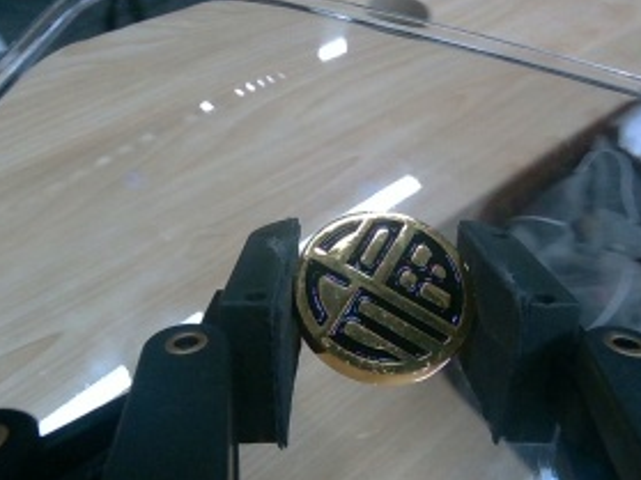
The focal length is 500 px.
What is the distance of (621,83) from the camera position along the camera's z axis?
35.4 centimetres

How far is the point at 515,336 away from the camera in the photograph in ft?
0.243

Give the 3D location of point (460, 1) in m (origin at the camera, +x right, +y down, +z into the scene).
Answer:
(0.116, -0.197, 0.409)

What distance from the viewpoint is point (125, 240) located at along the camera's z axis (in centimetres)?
24.4

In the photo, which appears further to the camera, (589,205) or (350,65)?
(350,65)

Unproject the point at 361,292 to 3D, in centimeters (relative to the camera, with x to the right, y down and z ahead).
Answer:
(0.8, 1.0, 9.0)

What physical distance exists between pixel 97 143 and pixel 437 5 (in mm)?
284

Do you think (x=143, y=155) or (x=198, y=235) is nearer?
(x=198, y=235)

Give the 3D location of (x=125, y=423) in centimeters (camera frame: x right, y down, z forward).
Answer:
(-2.2, 2.1, 5.7)

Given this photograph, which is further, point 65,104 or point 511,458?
point 65,104

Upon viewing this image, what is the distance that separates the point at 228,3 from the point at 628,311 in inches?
13.44

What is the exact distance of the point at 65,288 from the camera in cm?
22.6

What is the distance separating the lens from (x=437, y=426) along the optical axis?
0.200 m

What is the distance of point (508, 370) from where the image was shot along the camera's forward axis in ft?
0.248

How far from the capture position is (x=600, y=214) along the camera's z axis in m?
0.209

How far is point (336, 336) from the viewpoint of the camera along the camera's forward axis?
0.286 feet

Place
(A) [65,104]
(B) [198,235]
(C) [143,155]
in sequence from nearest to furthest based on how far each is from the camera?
(B) [198,235] < (C) [143,155] < (A) [65,104]

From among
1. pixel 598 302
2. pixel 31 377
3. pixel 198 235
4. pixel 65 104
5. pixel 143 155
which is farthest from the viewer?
pixel 65 104

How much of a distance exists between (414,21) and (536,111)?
123mm

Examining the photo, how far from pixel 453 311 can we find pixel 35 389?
182 millimetres

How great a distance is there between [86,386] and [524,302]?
185mm

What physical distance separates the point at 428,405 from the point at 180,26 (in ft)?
1.001

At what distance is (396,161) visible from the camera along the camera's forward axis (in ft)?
0.952
